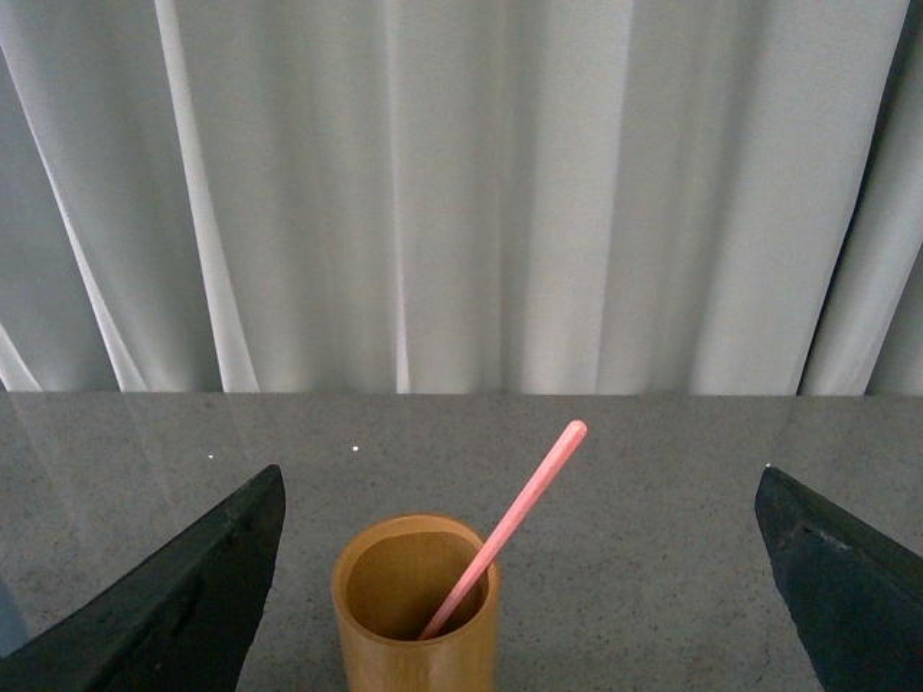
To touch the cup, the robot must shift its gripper four centimetres left, nineteen centimetres down and fourteen centimetres forward.
